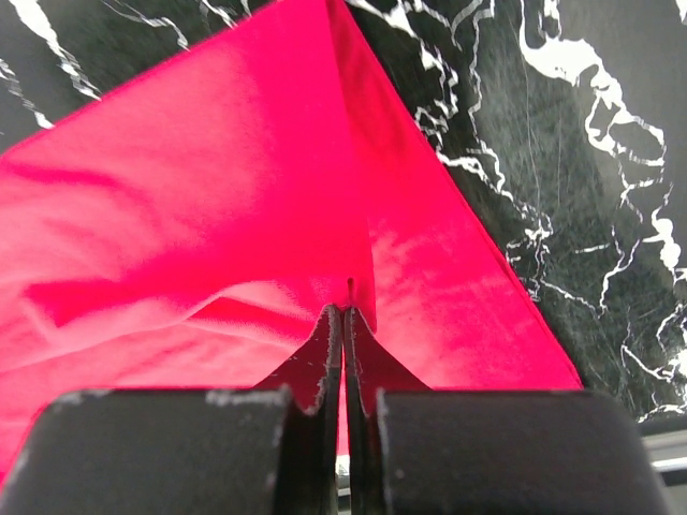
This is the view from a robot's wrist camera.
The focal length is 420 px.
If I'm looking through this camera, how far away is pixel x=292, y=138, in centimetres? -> Maybe 20.3 cm.
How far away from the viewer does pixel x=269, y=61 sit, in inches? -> 7.4 in, roughly.
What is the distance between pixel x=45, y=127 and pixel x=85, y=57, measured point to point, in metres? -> Approximately 0.048 m.
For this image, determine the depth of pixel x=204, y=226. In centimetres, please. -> The camera is 23.3 cm from pixel x=204, y=226.
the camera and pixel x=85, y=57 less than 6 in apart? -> no
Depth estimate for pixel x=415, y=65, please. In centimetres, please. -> About 18.4 cm from the camera.
